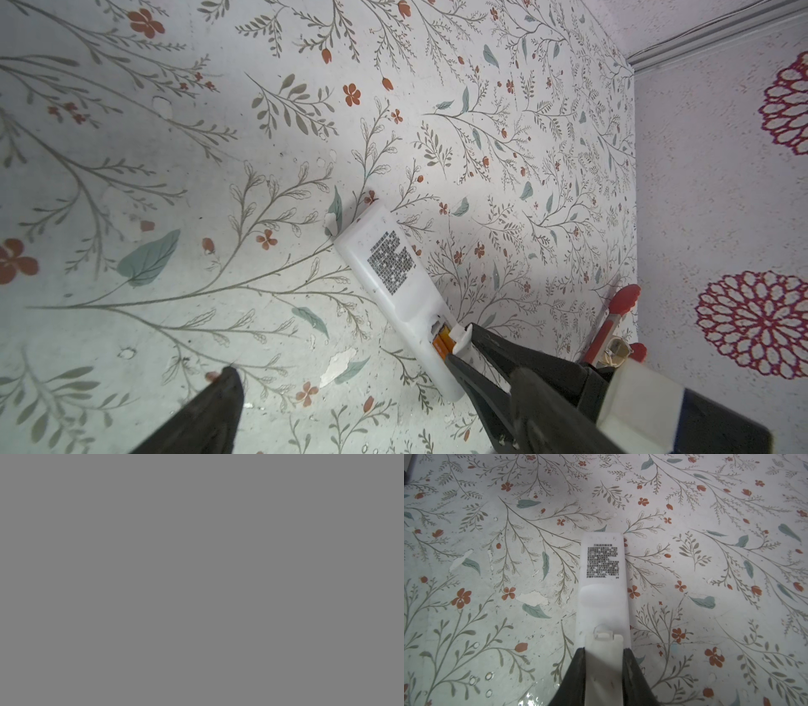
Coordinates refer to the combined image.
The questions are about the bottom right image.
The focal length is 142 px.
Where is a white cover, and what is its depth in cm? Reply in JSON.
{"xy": [604, 665], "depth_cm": 9.2}
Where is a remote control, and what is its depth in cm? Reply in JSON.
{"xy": [604, 602], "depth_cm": 12.9}
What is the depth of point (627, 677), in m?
0.073
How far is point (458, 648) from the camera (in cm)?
12.8
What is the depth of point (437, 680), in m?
0.118
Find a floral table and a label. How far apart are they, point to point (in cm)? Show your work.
Floral table: at (710, 606), depth ≈ 15.2 cm
Label: at (602, 560), depth ≈ 14.8 cm
Gap across the image ≈ 12.5 cm
Depth gap = 15.2 − 14.8 = 0.4 cm
Distance = √(gap across the image² + depth gap²) = √(12.5² + 0.4²) = 12.5 cm
